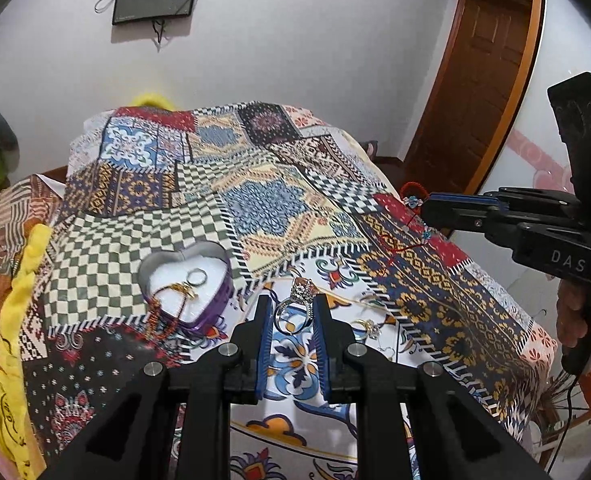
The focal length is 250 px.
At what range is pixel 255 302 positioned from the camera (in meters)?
0.234

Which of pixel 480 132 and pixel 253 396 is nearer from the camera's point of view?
pixel 253 396

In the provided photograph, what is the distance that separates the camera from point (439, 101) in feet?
5.118

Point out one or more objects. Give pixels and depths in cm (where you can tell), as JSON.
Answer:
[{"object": "purple heart tin", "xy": [188, 287], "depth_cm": 22.6}, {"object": "silver ring", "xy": [293, 314]}, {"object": "quilt", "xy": [285, 205], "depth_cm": 35.5}]

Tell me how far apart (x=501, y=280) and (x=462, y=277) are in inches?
38.79

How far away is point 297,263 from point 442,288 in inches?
7.19

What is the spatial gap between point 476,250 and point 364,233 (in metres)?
1.108

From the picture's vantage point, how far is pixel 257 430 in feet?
0.427

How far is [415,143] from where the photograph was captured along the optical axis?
1919mm

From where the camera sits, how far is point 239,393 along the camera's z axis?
0.066m

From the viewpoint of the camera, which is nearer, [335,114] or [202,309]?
[202,309]

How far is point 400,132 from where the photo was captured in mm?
1954

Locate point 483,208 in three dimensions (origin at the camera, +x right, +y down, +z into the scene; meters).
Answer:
(0.105, -0.018, 0.109)

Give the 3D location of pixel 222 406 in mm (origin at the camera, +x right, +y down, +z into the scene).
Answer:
(-20, 46, 56)

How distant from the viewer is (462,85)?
4.319 feet

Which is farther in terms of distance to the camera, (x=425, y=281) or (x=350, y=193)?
(x=350, y=193)

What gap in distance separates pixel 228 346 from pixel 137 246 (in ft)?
0.851

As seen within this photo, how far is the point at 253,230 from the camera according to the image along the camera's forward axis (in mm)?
320
